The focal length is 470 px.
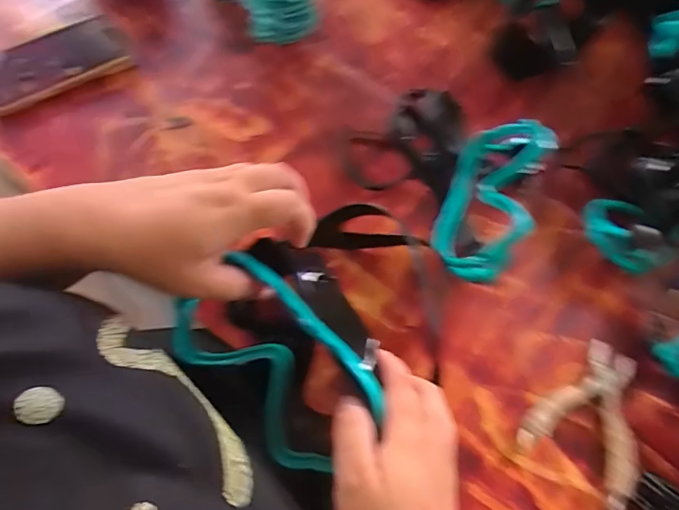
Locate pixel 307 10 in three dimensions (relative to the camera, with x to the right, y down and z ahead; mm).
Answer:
(-35, -271, 526)

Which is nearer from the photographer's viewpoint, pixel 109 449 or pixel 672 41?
pixel 109 449

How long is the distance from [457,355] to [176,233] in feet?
0.834

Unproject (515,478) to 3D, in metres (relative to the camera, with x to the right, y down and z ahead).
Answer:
(0.140, 0.177, 0.369)

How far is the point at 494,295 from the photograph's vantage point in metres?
0.430

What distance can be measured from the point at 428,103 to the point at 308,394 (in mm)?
320

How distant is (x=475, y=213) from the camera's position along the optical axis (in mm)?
461

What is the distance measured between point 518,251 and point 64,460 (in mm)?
385

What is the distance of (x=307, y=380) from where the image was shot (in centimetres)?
38.9

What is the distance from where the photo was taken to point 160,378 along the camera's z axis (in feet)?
0.854

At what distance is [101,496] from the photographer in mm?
213

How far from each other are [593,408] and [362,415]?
9.11 inches

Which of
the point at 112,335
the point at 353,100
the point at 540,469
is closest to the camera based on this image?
the point at 112,335

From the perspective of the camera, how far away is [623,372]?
40.8 cm

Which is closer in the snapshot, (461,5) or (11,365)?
(11,365)

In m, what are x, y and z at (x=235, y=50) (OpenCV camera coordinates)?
(-0.113, -0.224, 0.521)

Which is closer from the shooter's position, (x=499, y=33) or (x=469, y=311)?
(x=469, y=311)

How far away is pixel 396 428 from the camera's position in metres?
0.286

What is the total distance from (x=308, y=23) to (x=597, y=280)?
1.358 feet

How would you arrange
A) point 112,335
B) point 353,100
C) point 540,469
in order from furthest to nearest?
point 353,100
point 540,469
point 112,335

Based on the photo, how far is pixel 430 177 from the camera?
0.474 meters

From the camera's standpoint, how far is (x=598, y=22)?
0.596 meters

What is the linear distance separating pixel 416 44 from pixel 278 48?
0.169m
